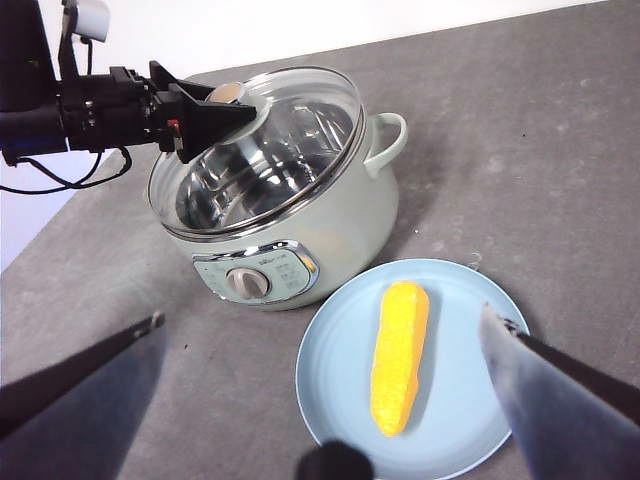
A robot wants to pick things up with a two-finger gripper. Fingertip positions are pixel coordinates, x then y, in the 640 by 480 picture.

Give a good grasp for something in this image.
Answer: [[371, 359], [436, 364]]

